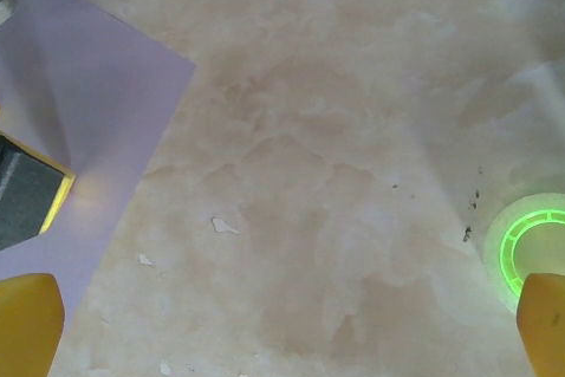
1. Tell me how far the end effector's fingertips are from the thin pale lilac paper sheet at x=88, y=90. Use a full sentence.
The separation between the fingertips and the thin pale lilac paper sheet at x=88, y=90 measures 9.2 inches.
